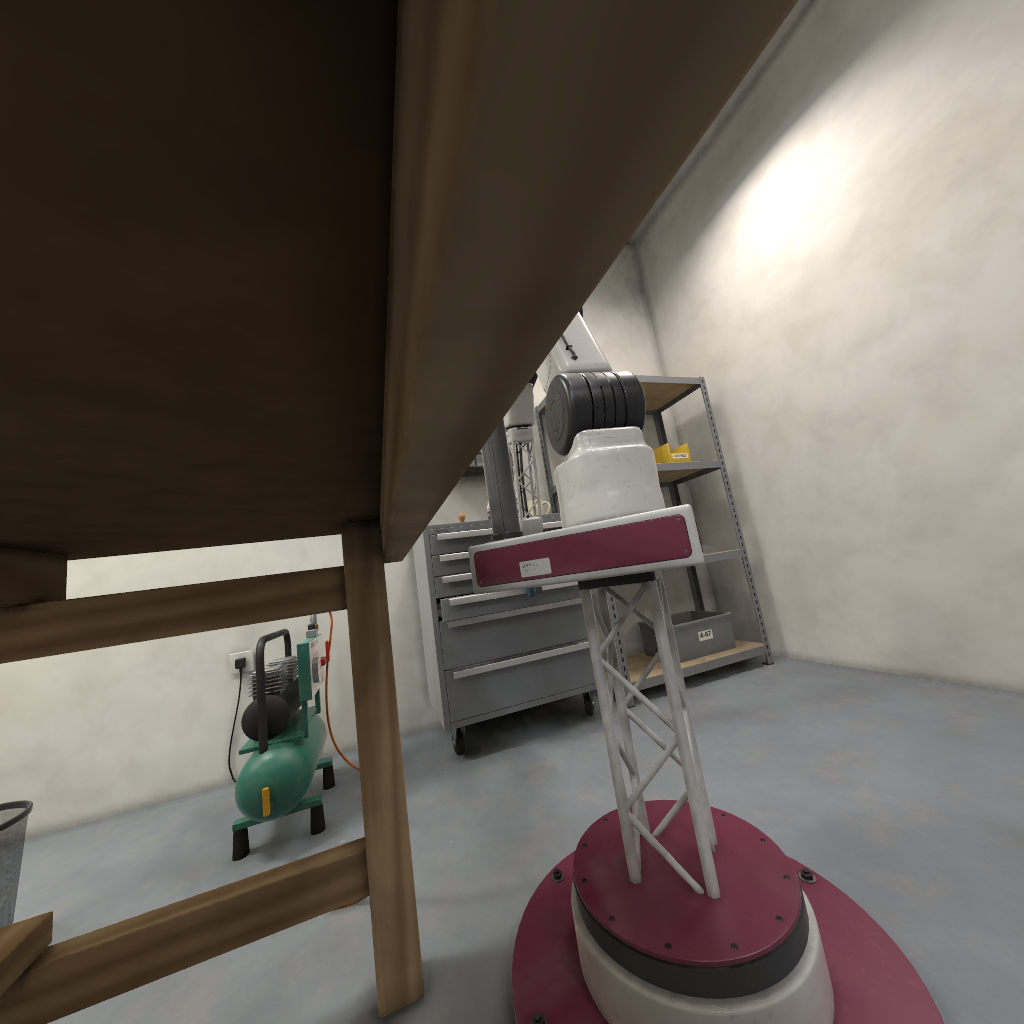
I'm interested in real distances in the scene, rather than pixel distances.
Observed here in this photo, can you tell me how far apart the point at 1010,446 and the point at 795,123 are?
67.18 inches

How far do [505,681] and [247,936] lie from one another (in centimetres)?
100.0

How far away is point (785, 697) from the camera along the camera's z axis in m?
1.57

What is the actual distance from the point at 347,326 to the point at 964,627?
219.7 centimetres

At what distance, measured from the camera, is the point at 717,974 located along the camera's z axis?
455mm

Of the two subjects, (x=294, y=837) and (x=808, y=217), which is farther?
(x=808, y=217)

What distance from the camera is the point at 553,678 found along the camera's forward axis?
1.57m

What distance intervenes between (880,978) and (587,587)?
24.59 inches

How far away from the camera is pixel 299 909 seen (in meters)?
0.61

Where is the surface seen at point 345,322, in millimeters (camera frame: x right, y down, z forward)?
(-89, -101, 208)

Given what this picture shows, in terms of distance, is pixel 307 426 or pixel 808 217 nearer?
pixel 307 426

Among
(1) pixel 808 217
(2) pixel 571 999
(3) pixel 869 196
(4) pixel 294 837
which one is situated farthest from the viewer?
(1) pixel 808 217

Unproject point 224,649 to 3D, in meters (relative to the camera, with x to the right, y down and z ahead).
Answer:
(-1.196, 0.572, 1.623)

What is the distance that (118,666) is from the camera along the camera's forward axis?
59.30 inches

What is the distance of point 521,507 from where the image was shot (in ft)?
4.53

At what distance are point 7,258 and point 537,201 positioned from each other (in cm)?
21.3

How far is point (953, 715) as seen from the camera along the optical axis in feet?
4.06

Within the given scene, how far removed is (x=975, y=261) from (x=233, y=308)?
2.20 m

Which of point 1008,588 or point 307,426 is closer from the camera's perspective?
point 307,426

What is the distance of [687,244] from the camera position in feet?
8.02

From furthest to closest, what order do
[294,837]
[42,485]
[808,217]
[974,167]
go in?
[808,217] > [974,167] > [294,837] > [42,485]

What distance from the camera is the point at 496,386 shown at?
0.443ft

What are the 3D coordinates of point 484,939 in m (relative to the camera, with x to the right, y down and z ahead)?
(-0.050, 0.777, 0.709)
